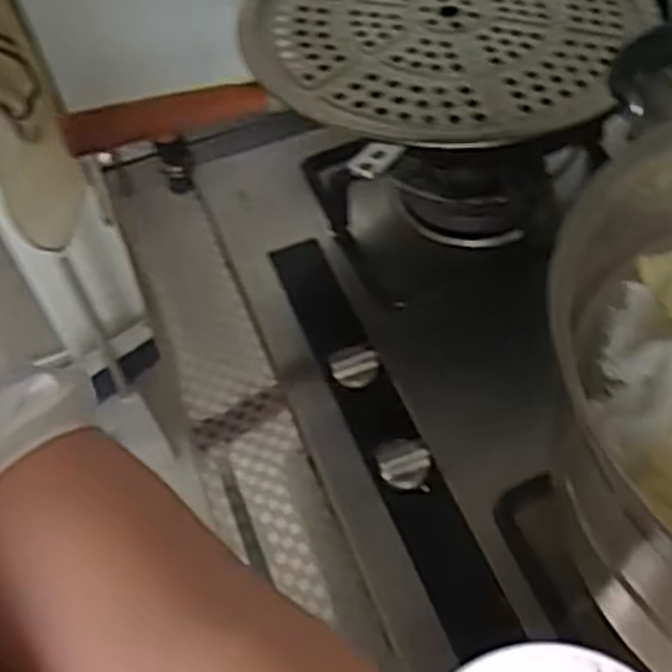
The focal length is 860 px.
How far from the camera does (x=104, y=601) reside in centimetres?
27.4

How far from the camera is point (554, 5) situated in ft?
2.354

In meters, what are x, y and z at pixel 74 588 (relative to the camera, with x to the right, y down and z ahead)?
(-0.078, 0.076, 0.278)

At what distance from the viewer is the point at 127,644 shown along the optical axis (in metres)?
0.266

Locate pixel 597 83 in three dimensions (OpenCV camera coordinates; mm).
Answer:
(200, -195, 635)

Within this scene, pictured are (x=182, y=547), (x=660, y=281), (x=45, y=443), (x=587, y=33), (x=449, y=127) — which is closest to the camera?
(x=182, y=547)

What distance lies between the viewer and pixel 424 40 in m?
0.690

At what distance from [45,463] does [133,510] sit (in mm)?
38

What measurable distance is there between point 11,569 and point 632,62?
435 millimetres

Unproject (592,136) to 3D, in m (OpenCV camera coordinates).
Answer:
(0.217, -0.169, 0.702)

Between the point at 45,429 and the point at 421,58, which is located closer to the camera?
the point at 45,429

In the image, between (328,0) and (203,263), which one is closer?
(328,0)

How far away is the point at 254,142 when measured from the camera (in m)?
0.918

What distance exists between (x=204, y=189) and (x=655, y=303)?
0.546m

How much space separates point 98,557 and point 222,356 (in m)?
0.500

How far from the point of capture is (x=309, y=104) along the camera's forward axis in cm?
65.8

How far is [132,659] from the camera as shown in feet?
0.867

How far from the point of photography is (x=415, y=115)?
24.71 inches

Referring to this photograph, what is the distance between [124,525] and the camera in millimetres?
295

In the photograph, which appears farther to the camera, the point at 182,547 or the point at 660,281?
the point at 660,281

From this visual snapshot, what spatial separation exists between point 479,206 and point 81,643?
558 mm

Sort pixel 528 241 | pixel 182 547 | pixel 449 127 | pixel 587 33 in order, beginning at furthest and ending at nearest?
pixel 528 241
pixel 587 33
pixel 449 127
pixel 182 547

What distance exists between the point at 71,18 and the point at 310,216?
0.945 ft
